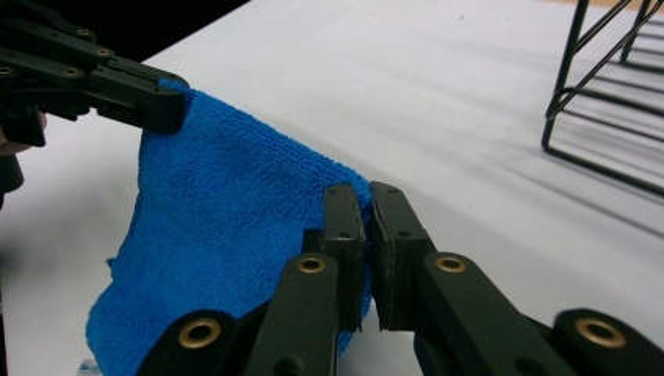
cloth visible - yes
